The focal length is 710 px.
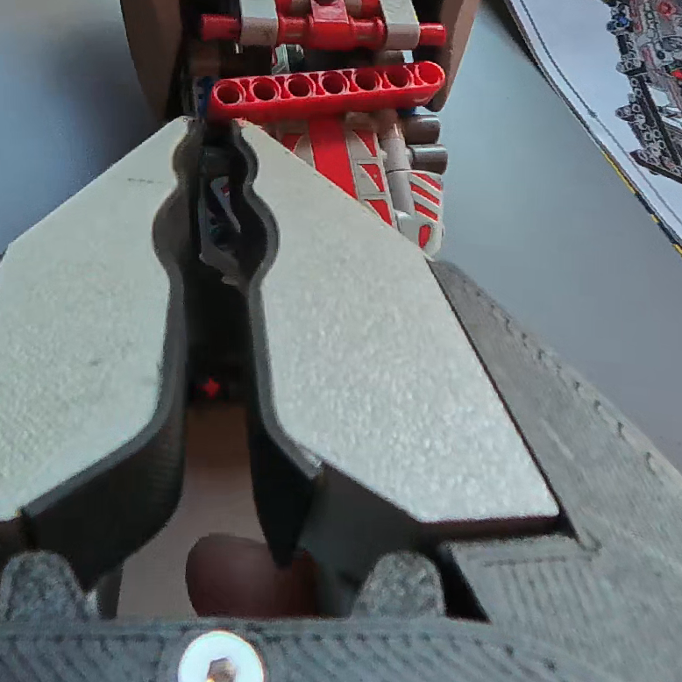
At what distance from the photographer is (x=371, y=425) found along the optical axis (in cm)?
7.8

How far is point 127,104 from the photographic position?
8.73 inches

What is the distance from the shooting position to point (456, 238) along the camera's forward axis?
9.62 inches

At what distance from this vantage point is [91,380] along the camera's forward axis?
77mm

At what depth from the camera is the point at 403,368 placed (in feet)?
0.276

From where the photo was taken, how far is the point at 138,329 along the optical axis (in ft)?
0.272

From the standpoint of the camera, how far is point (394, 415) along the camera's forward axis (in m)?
0.079

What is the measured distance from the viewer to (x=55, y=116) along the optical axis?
8.34 inches

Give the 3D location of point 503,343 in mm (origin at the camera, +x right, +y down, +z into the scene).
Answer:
(18, -1, 89)

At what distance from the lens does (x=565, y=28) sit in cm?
29.2

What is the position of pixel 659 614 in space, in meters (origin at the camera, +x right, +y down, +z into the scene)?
(0.025, 0.021, 0.069)
